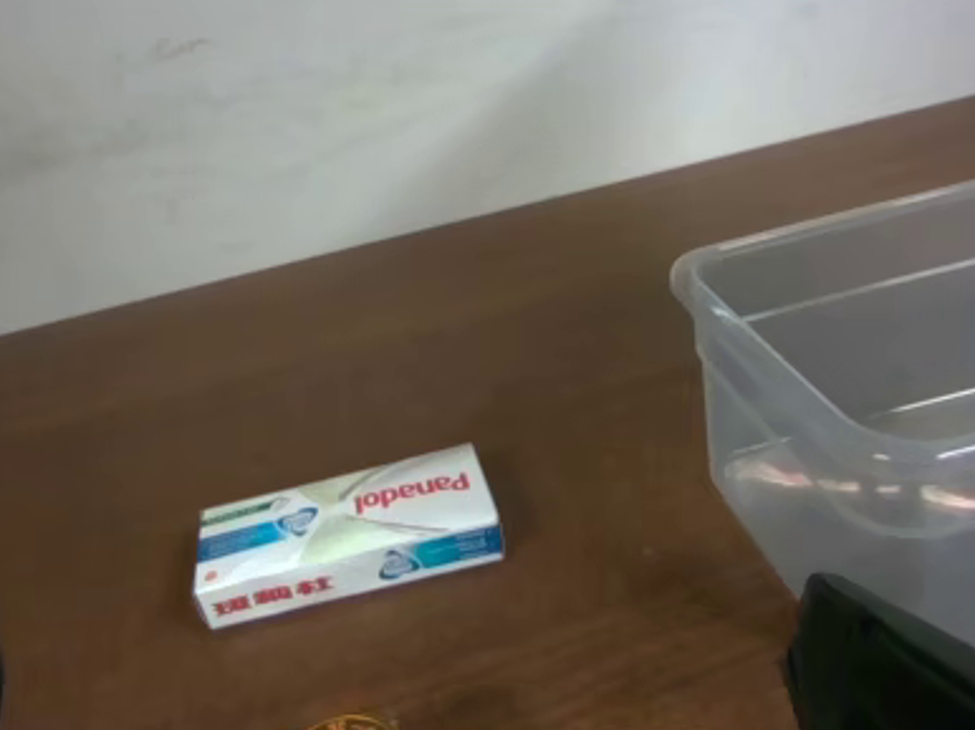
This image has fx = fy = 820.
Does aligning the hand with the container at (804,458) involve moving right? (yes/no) Yes.
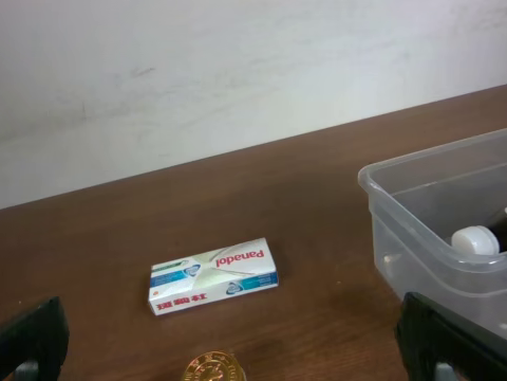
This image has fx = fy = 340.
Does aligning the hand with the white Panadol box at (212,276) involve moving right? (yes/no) No.
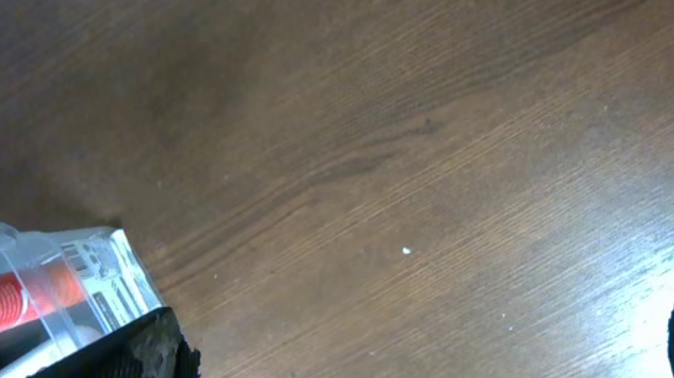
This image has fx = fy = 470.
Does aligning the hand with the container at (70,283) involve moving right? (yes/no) No.
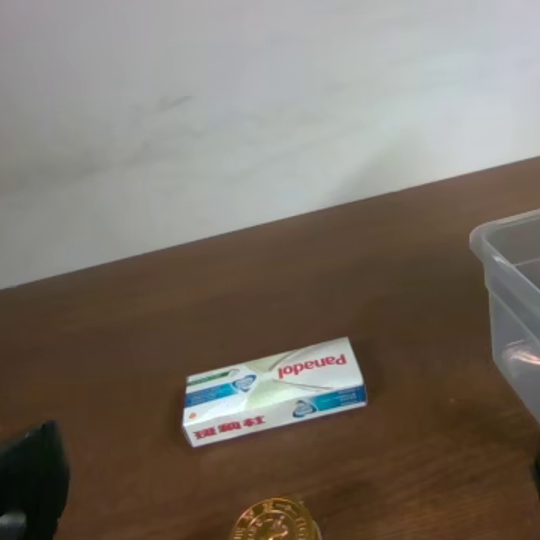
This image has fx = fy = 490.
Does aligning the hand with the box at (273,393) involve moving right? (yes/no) No.
